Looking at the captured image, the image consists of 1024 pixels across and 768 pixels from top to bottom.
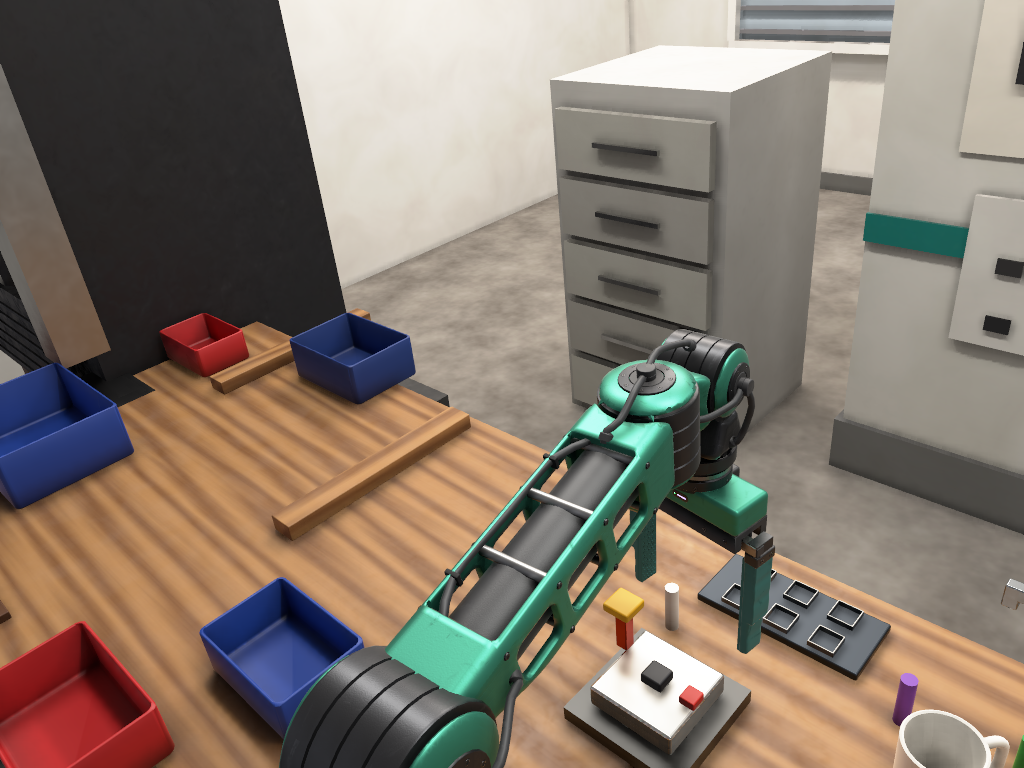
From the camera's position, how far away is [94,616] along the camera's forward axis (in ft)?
3.964

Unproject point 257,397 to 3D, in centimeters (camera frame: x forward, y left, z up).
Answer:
(172.9, 53.3, -2.8)

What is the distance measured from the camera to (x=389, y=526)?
1321 millimetres

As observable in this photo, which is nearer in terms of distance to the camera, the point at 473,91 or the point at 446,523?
the point at 446,523

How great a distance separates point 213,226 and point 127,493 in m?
0.733

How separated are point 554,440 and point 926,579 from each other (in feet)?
4.164

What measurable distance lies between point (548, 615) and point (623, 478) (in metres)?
0.109

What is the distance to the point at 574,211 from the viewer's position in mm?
2724

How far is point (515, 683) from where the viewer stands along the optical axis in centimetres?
51.7

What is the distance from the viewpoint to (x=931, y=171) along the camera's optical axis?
2127mm

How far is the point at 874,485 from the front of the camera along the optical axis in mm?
2603

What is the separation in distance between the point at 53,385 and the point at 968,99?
2.188 meters

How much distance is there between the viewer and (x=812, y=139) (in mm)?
2631

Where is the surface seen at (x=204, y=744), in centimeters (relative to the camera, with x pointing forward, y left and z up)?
(99.8, 37.2, -43.6)

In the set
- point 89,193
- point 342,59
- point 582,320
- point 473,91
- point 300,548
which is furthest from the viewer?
point 473,91

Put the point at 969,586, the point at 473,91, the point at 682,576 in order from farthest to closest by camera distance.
the point at 473,91
the point at 969,586
the point at 682,576

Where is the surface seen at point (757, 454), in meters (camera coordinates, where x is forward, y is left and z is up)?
(2.801, -0.833, -0.239)

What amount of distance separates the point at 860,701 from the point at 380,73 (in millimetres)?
3940

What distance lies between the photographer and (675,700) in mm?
926

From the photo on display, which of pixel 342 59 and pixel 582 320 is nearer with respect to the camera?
pixel 582 320

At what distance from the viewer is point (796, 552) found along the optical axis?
2380 mm

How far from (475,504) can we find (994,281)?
1.576 m

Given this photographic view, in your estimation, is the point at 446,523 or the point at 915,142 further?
the point at 915,142
